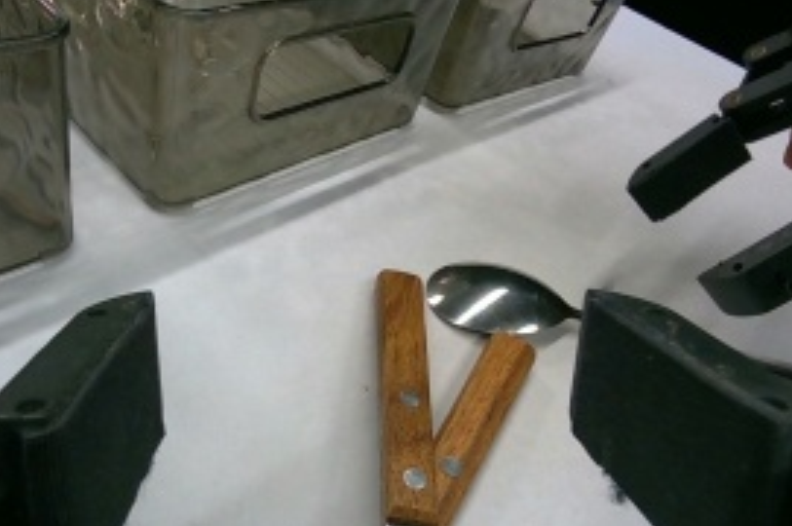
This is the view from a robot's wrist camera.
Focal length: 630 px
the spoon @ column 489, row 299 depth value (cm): 23.3
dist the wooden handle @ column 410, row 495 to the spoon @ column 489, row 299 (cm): 10.2
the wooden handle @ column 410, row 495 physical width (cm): 1.3
